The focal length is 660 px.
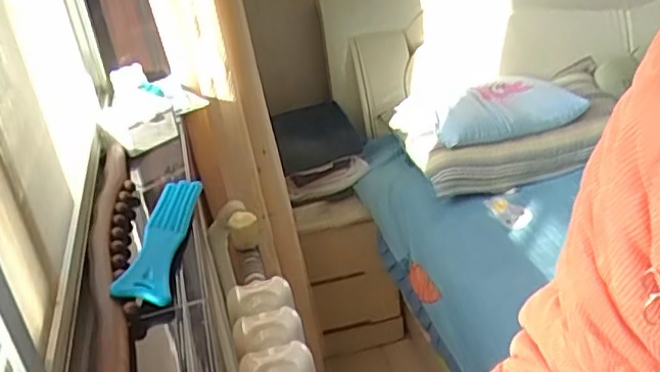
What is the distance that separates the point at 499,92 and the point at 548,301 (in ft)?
4.909

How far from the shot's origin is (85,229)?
2.586 ft

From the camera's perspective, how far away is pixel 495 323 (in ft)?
4.814

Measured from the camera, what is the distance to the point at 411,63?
6.243 feet

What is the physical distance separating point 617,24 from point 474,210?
77.5cm

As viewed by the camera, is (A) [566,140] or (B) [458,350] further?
(A) [566,140]

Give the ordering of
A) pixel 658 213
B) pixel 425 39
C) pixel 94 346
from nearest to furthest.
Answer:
pixel 658 213 → pixel 94 346 → pixel 425 39

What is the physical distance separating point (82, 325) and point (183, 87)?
0.752 meters

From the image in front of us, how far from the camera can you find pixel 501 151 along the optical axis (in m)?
1.723

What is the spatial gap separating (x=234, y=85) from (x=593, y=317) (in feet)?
3.168

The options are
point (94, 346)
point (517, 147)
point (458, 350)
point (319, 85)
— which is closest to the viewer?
point (94, 346)

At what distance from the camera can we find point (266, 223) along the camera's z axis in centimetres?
147.5

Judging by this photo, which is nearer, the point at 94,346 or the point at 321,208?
the point at 94,346

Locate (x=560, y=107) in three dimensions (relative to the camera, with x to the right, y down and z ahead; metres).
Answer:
(0.634, -0.215, 1.823)

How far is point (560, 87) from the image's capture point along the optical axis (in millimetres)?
1888

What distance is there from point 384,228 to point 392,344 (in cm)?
60.6

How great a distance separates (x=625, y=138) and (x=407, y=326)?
6.178 ft

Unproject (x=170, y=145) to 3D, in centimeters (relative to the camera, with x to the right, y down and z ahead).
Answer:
(-26.3, -6.6, 108.8)

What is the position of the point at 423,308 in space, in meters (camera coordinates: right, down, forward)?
(0.216, 0.283, 1.534)

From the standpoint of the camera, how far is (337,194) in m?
1.835

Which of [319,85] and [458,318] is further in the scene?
[319,85]

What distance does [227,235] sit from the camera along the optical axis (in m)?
1.216

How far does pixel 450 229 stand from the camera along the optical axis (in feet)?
5.390
